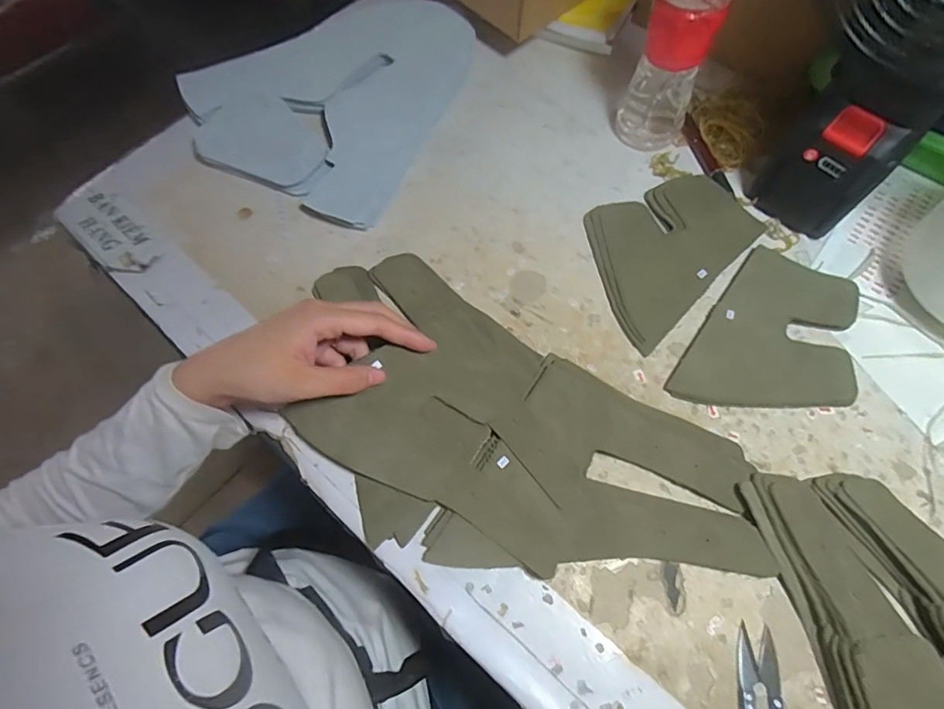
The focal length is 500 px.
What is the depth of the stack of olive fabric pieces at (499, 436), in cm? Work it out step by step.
Edges: (314, 294), (777, 568)
Real size ≈ 37.3 cm
Apparent size = √((777 - 314)² + (568 - 294)²) = 538 px
Distance from the camera = focal length × real size / apparent size = 500 × 37.3 / 538 = 34.7 cm
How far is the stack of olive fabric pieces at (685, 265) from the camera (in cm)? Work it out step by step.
Edges: (737, 201), (620, 327)
Real size ≈ 14.3 cm
Apparent size = √((737 - 620)² + (327 - 201)²) = 172 px
Distance from the camera = focal length × real size / apparent size = 500 × 14.3 / 172 = 41.6 cm
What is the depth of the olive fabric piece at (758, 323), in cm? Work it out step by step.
Edges: (664, 385), (857, 385)
Real size ≈ 14.6 cm
Apparent size = 857 - 664 = 193 px
Distance from the camera = focal length × real size / apparent size = 500 × 14.6 / 193 = 37.8 cm
